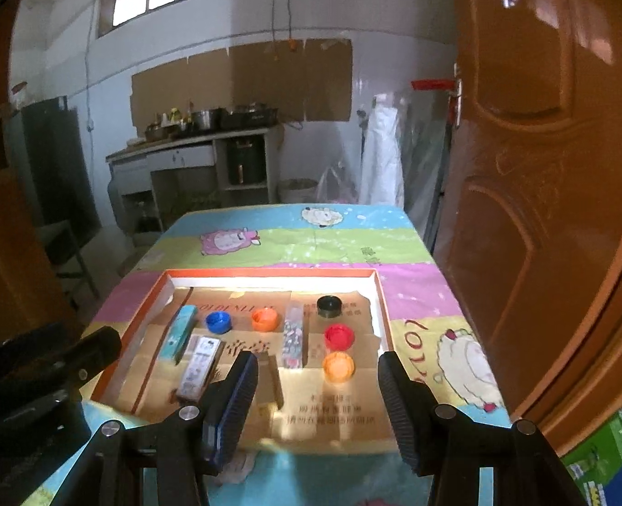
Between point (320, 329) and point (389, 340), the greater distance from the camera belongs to point (320, 329).
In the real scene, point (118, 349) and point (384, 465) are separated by 8 in, point to point.
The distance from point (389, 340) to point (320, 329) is 3 in.
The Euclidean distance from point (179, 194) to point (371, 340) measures 79 in.
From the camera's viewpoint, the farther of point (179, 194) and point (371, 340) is point (179, 194).
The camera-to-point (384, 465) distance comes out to 7 in.
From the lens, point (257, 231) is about 21 in away.
